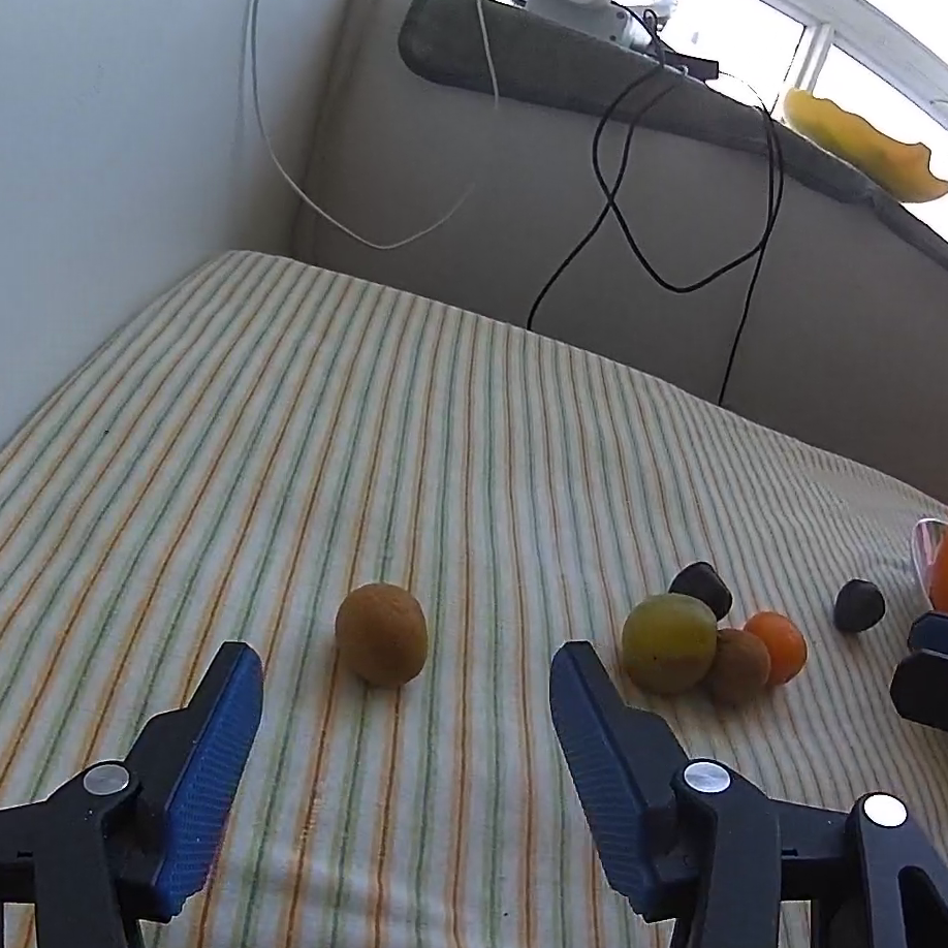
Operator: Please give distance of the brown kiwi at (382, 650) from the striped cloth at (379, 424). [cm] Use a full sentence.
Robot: The distance separating the brown kiwi at (382, 650) and the striped cloth at (379, 424) is roughly 11.8 cm.
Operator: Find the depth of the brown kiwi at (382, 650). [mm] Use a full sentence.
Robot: The camera sees the brown kiwi at (382, 650) at a depth of 159 mm.
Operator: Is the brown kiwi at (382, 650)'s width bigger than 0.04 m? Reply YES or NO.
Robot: NO
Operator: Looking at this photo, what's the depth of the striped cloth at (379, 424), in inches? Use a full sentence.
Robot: The z-distance from the camera to the striped cloth at (379, 424) is 10.1 in.
